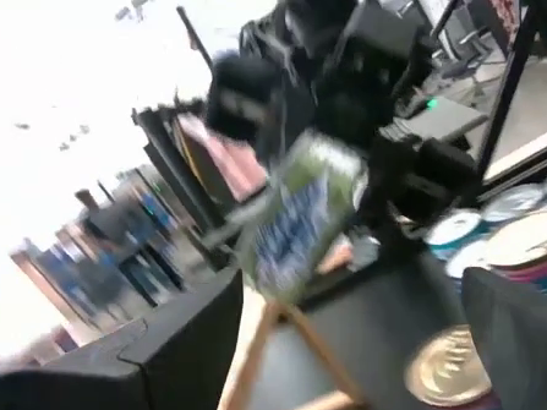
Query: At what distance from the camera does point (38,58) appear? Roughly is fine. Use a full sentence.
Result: Point (38,58) sits 3810 mm from the camera.
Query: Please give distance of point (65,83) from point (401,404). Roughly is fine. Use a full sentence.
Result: The vector from point (65,83) to point (401,404) has a length of 4265 mm.
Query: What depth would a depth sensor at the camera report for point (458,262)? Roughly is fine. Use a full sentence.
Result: From the look of it, point (458,262) is 464 mm from the camera.
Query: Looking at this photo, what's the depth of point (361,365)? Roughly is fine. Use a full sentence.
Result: Point (361,365) appears at a camera distance of 469 mm.
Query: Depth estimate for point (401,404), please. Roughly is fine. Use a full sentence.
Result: The distance between the camera and point (401,404) comes out to 374 mm.
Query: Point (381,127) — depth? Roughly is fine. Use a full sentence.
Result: Point (381,127) sits 267 mm from the camera.
